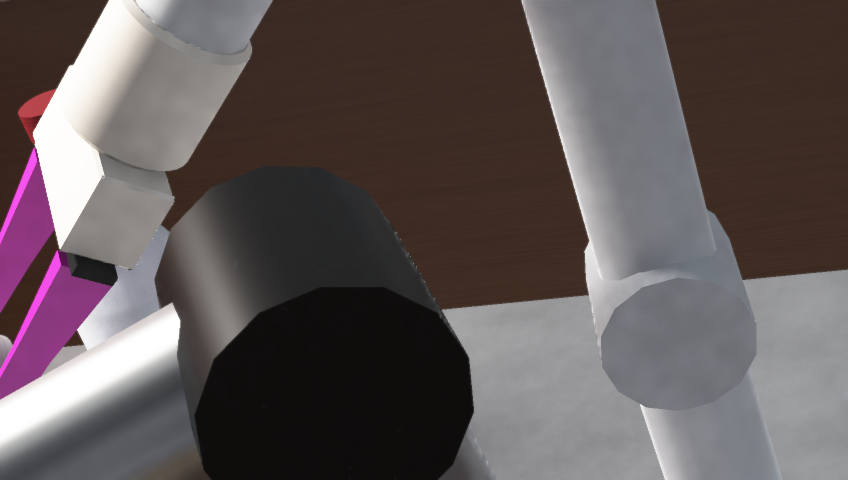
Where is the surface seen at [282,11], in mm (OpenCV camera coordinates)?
(-324, -523, 4387)

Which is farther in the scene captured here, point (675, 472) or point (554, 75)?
point (675, 472)

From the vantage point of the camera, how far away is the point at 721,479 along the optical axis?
35.56 inches

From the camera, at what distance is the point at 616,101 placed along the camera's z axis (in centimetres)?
80.4

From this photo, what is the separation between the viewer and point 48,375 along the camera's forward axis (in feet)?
1.754

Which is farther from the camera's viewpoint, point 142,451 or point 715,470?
point 715,470

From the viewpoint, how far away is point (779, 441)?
1074 mm

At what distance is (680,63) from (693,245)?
2714 millimetres

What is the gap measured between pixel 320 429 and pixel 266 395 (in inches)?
0.71

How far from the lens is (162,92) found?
788 millimetres

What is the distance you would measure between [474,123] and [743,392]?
8.882 feet

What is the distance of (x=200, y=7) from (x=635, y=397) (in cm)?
26.5

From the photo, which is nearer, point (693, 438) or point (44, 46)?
point (693, 438)

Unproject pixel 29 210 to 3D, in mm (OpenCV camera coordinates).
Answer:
(-182, -14, 885)

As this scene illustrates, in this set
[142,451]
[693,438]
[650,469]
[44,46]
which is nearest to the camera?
[142,451]

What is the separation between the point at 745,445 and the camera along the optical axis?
899 millimetres

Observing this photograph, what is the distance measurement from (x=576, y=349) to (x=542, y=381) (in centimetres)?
3.5

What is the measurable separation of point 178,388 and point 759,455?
1.522 feet

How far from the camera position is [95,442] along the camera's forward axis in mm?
513

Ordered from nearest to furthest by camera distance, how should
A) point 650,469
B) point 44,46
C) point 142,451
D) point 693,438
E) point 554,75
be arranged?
point 142,451 < point 554,75 < point 693,438 < point 650,469 < point 44,46

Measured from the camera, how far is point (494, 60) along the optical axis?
149.24 inches

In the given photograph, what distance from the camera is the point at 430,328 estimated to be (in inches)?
19.18

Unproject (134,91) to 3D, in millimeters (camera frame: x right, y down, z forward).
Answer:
(-119, -61, 788)
